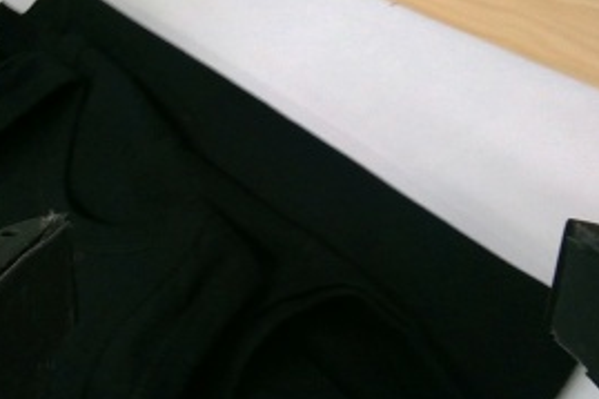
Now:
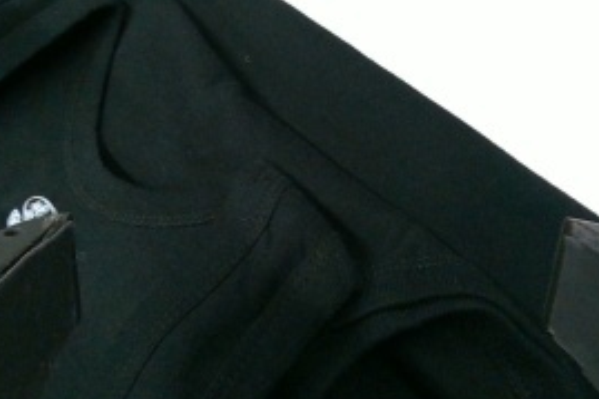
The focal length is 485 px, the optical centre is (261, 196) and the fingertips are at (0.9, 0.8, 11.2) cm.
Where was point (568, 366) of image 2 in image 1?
[419, 333]
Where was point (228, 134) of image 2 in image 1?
[170, 178]
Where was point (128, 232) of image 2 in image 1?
[91, 258]
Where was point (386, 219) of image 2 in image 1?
[289, 235]
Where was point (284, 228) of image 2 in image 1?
[208, 244]
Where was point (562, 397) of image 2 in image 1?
[417, 358]
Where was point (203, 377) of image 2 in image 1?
[147, 356]
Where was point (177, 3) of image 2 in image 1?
[129, 77]
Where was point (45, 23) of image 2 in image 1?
[22, 96]
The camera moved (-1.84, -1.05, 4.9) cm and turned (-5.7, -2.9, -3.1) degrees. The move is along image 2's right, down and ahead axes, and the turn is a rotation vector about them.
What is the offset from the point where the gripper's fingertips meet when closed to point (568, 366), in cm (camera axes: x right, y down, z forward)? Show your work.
Match in image 1: (419, 333)
Lens distortion: small
Without the rotation = (419, 333) rotated by (5.7, 2.9, 3.1) degrees = (436, 293)
Disparity in x = 436 − 568 = -132 px
Pixels from centre = 436 − 261 = 175 px
Depth = (focal length × move right − pixels from centre × move ahead) / disparity = (485 × (-1.84) − 175 × 4.9) / (-132) = (-892.4 − 857.5) / (-132) = -1749.9 / (-132) = 13.3 cm
Right of the camera = (x − centre x) × depth / focal length = (568 − 261) × 13.3 / 485 = 8.4 cm
Down from the camera = (y − centre y) × depth / focal length = (366 − 196) × 13.3 / 485 = 4.7 cm
Offset = (right, down, depth) − fingertips = (8.4, 4.7, 13.3) − (0.9, 0.8, 11.2) = (7.5, 3.9, 2.1) cm
Between the fingers? no
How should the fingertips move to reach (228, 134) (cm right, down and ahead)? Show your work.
Match in image 1: (170, 178)
Lens distortion: small
Without the rotation = (170, 178) rotated by (5.7, 2.9, 3.1) degrees = (197, 125)
Disparity in x = 197 − 228 = -31 px
Pixels from centre = 197 − 261 = -64 px
Depth = (focal length × move right − pixels from centre × move ahead) / disparity = (485 × (-1.84) − (-64) × 4.9) / (-31) = (-892.4 − (-313.6)) / (-31) = -578.8 / (-31) = 18.7 cm
Right of the camera = (x − centre x) × depth / focal length = (228 − 261) × 18.7 / 485 = -1.3 cm
Down from the camera = (y − centre y) × depth / focal length = (134 − 196) × 18.7 / 485 = -2.4 cm
Offset = (right, down, depth) − fingertips = (-1.3, -2.4, 18.7) − (0.9, 0.8, 11.2) = (-2.2, -3.2, 7.5) cm
Between the fingers? no
